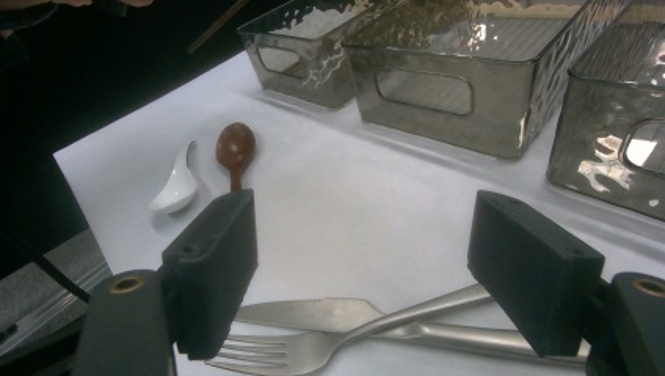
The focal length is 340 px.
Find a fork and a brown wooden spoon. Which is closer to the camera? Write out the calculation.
Fork: at (275, 356), depth ≈ 18.0 cm
Brown wooden spoon: at (236, 143), depth ≈ 32.7 cm
Depths: 18.0 < 32.7
Closer to the camera: fork
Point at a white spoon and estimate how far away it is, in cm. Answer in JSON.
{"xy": [176, 195], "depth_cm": 31.1}
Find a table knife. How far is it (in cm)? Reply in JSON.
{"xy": [333, 315], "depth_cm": 19.0}
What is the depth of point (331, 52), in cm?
32.3
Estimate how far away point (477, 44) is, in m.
0.388
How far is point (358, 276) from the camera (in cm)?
20.9
